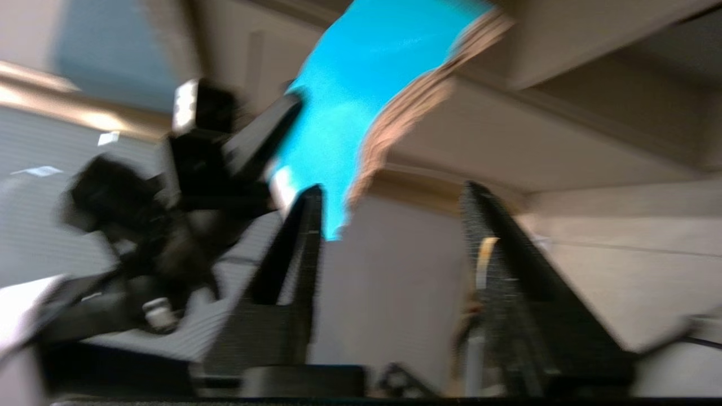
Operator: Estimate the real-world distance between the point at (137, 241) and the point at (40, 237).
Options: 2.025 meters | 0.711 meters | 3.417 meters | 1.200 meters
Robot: 0.711 meters
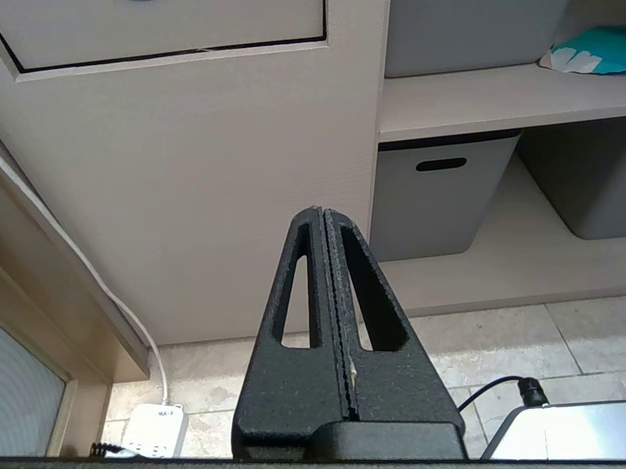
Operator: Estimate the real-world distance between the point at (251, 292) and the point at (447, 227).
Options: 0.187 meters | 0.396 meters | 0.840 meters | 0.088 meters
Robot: 0.396 meters
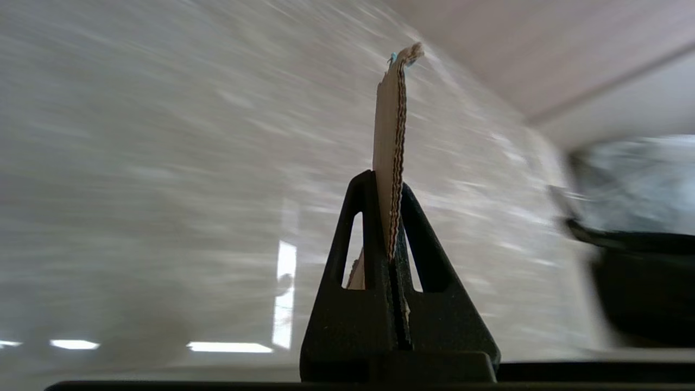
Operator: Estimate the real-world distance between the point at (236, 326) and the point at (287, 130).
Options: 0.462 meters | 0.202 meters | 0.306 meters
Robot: 0.202 meters
